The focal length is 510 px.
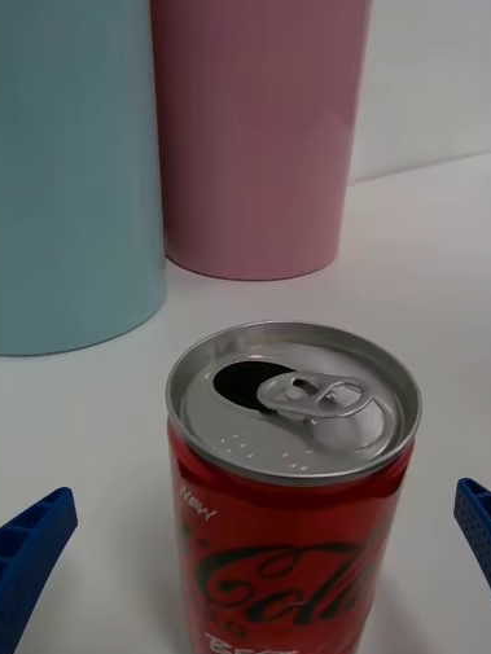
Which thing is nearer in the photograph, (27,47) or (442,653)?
(442,653)

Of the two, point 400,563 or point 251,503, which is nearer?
point 251,503

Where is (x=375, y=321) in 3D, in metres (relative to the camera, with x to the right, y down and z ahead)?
(0.085, -0.003, 0.329)

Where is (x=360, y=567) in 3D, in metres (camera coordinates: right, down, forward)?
(0.024, 0.051, 0.104)

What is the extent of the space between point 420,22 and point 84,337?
0.511 m

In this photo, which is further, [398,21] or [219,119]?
[398,21]

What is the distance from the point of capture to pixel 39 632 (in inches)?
6.34

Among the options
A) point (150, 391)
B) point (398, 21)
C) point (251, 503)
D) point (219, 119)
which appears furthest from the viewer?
point (398, 21)

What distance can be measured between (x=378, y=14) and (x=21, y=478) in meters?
0.538

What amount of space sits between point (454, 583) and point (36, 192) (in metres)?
0.246

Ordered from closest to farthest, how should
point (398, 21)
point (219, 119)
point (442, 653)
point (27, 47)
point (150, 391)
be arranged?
point (442, 653) < point (27, 47) < point (150, 391) < point (219, 119) < point (398, 21)

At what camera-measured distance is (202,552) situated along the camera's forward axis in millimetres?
105

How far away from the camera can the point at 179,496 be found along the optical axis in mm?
105

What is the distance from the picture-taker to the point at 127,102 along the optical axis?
26.3cm

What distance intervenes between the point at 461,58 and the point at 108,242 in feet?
1.829

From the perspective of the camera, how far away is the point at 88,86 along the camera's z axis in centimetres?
24.2

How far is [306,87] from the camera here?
316mm

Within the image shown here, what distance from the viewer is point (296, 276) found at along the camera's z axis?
382mm

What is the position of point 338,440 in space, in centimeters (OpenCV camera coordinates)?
(1.8, 2.2, 9.4)

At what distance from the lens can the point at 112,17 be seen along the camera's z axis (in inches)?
9.43

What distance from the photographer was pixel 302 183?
347 mm

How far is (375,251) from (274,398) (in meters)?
0.346

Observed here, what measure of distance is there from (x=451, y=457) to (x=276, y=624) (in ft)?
0.483
